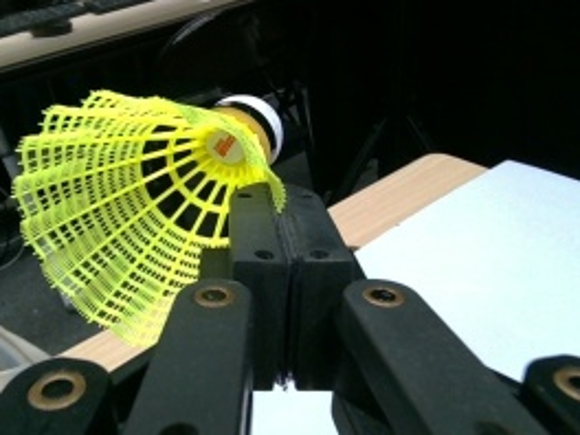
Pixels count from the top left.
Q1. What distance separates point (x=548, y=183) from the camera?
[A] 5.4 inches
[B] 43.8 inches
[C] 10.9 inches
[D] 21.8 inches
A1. D

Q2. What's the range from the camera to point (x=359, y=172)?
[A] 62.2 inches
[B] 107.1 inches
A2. A

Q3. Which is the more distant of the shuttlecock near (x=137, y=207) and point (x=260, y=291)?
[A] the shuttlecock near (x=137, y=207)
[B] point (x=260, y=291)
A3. A

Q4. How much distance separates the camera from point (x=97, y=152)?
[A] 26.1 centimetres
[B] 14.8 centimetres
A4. B

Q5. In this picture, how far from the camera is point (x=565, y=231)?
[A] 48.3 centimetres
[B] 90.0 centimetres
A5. A

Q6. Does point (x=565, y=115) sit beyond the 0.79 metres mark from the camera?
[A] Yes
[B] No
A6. A

